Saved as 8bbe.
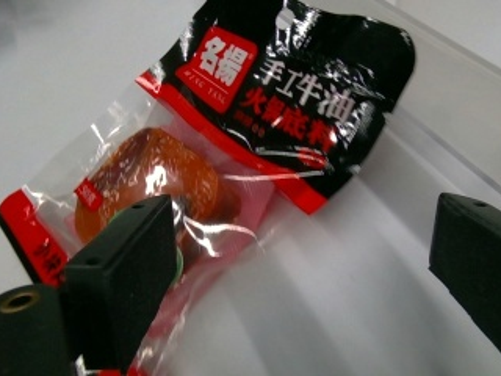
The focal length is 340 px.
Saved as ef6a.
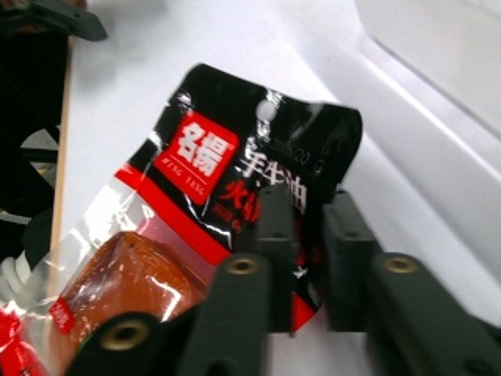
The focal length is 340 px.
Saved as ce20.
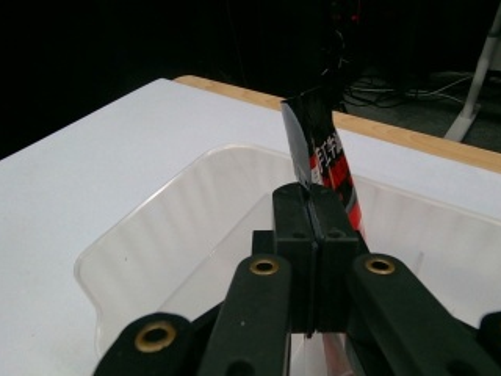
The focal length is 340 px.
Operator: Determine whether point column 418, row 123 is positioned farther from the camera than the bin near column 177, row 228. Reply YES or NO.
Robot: YES
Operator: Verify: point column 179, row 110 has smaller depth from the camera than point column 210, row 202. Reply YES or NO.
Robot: NO
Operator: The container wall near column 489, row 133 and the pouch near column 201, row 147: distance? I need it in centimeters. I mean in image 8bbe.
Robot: 11.6
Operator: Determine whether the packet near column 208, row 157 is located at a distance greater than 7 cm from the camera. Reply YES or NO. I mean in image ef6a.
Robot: YES
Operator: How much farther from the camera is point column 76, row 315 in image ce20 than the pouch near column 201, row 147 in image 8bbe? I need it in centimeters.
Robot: 11.1
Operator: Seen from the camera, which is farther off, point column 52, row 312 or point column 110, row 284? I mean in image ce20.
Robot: point column 52, row 312
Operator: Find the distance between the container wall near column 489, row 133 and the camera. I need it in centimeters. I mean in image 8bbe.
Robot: 12.8
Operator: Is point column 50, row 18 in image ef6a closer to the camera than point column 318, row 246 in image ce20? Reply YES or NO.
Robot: NO
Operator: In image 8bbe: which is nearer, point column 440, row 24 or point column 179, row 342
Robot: point column 179, row 342
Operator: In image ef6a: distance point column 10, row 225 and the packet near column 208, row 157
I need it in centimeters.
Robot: 35.3
